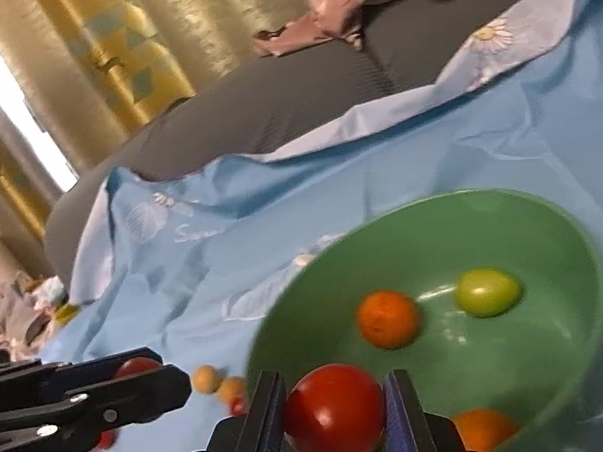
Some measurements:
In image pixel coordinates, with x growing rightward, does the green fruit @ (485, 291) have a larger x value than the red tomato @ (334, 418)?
yes
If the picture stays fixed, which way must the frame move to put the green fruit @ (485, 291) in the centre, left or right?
right
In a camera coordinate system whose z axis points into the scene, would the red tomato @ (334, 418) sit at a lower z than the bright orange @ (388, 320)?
yes
